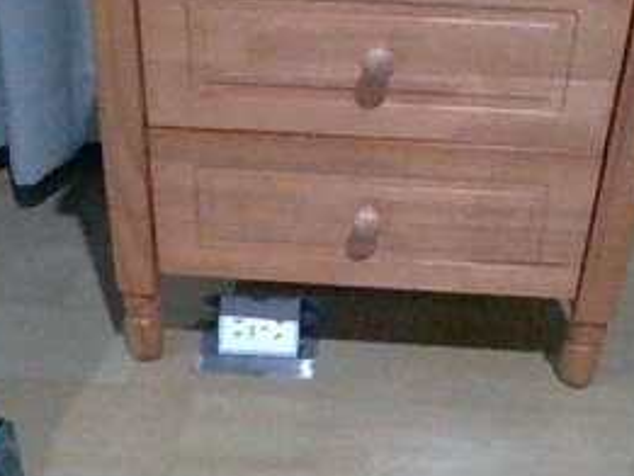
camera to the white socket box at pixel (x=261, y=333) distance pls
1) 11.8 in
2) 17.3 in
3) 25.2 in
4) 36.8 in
4
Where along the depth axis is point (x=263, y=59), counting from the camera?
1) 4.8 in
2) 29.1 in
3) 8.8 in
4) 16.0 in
2
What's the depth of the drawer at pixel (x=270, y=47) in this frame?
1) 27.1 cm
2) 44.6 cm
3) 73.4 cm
3
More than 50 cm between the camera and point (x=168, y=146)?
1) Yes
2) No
1
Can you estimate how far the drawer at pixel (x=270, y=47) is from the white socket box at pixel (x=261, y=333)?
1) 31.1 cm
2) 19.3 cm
1
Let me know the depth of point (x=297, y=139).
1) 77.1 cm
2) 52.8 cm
1
